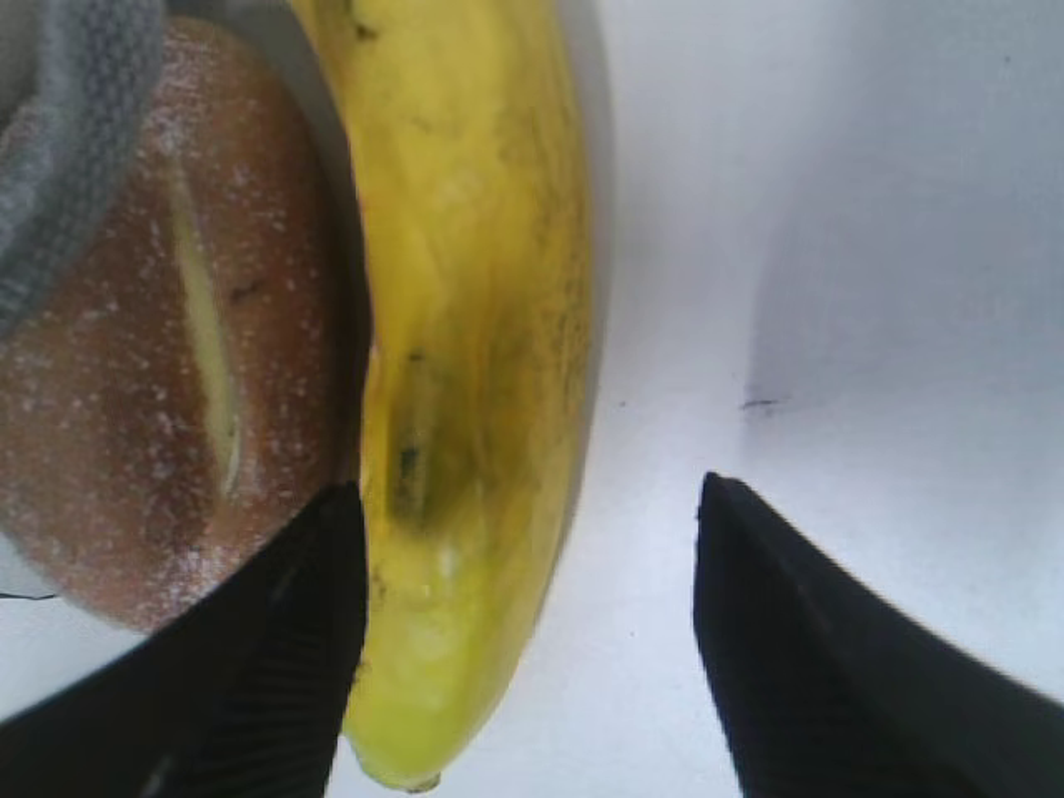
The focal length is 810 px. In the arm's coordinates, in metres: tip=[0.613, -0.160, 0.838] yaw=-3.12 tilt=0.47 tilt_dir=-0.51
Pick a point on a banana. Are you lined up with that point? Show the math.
Banana: pixel (453, 92)
Going straight down, the gripper lands at: (574, 494)
Error right in the image ≈ -0.012 m
Error up in the image ≈ 0.064 m
Image right, in the arm's axes = (cos(yaw), sin(yaw)) = (cos(-3.12), sin(-3.12)) = (-1.000, -0.022)
Image up, in the arm's axes = (-sin(yaw), cos(yaw)) = (0.022, -1.000)
Move = error right × image right + error up × image up = -0.012 × (-1.000, -0.022) + 0.064 × (0.022, -1.000) = (0.013, -0.064) m
Target = tip + move = (0.613, -0.160) + (0.013, -0.064) = (0.626, -0.224) m
Distance to move = √(0.013² + (-0.064)²) = 0.065 m
Lined up (within 0.02 m)? 0.065 ≥ 0.02, so no
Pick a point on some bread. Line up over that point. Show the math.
Bread: pixel (178, 403)
Going straight down, the gripper lands at: (574, 494)
Error right in the image ≈ -0.052 m
Error up in the image ≈ 0.018 m
Image right, in the arm's axes = (cos(yaw), sin(yaw)) = (cos(-3.12), sin(-3.12)) = (-1.000, -0.022)
Image up, in the arm's axes = (-sin(yaw), cos(yaw)) = (0.022, -1.000)
Move = error right × image right + error up × image up = -0.052 × (-1.000, -0.022) + 0.018 × (0.022, -1.000) = (0.052, -0.017) m
Target = tip + move = (0.613, -0.160) + (0.052, -0.017) = (0.665, -0.177) m
Distance to move = √(0.052² + (-0.017)²) = 0.055 m
Lined up before moving (within 0.02 m)? 0.055 ≥ 0.02, so no
